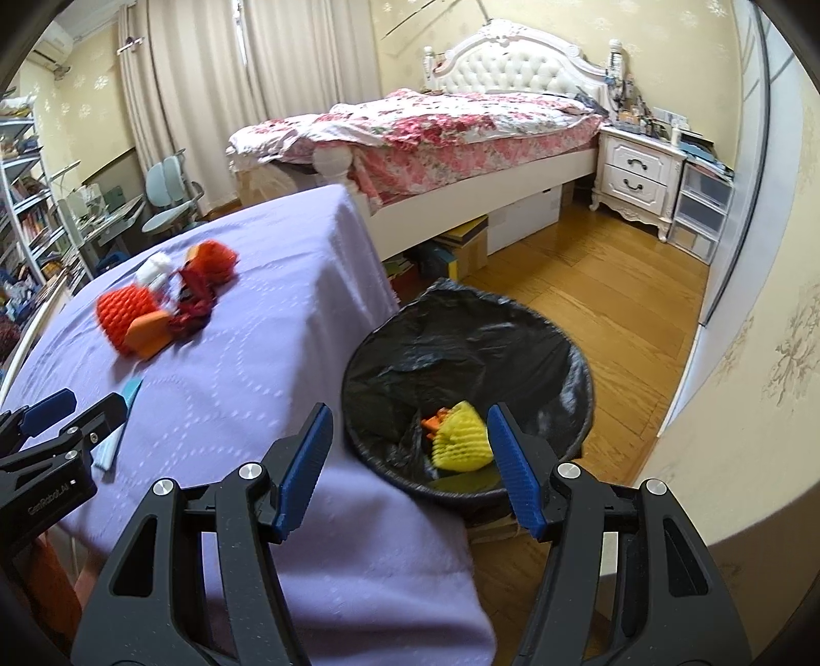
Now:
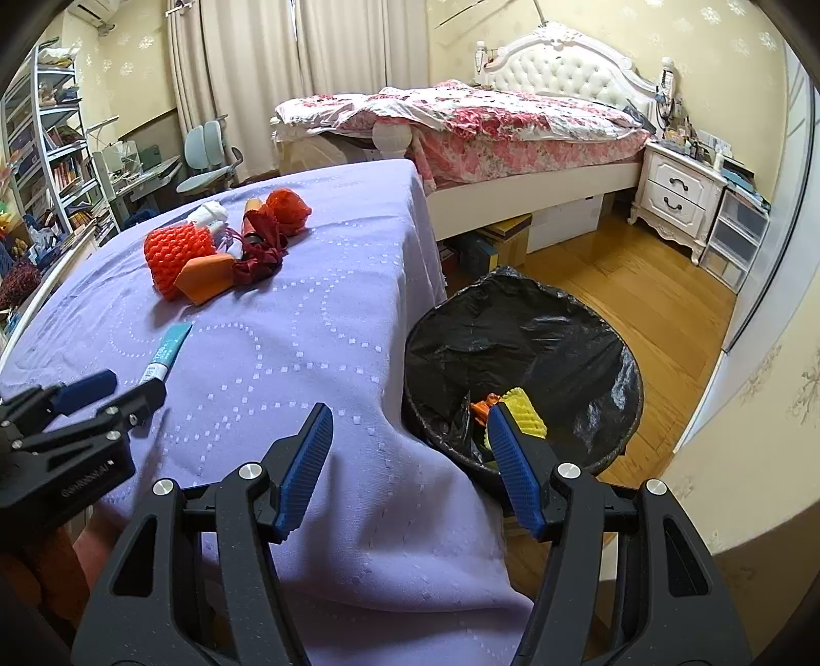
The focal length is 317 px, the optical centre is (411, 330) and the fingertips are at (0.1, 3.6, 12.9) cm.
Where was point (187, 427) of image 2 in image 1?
[141, 472]
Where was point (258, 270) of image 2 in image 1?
[190, 324]
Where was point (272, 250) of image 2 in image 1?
[201, 303]
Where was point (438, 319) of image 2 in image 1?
[378, 342]
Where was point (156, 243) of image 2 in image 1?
[105, 307]
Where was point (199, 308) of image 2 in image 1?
[148, 363]
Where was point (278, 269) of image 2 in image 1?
[207, 320]
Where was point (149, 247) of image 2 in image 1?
[100, 311]
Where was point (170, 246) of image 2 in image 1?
[117, 308]
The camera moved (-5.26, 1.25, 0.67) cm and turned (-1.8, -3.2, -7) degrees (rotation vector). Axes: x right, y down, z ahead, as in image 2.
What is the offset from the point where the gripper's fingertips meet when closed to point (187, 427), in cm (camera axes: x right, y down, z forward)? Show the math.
In image 1: (141, 472)
Lens distortion: too large to triangulate
Depth by eye ≈ 13.7 cm
Right of the camera ≈ -12.4 cm
Down from the camera ≈ 5.3 cm
From the fingertips = (right, down, depth) - fingertips = (-12.4, 5.3, 13.7) - (0.1, 3.6, 12.9) = (-12.5, 1.7, 0.8) cm
Would closing now pinch that exact spot? no
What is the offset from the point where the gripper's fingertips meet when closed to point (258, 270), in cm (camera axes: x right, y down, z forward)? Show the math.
In image 1: (190, 324)
Lens distortion: too large to triangulate
Depth by eye ≈ 22.4 cm
Right of the camera ≈ -12.0 cm
Down from the camera ≈ -4.7 cm
From the fingertips = (right, down, depth) - fingertips = (-12.0, -4.7, 22.4) - (0.1, 3.6, 12.9) = (-12.1, -8.3, 9.5) cm
Would closing now pinch that exact spot? no
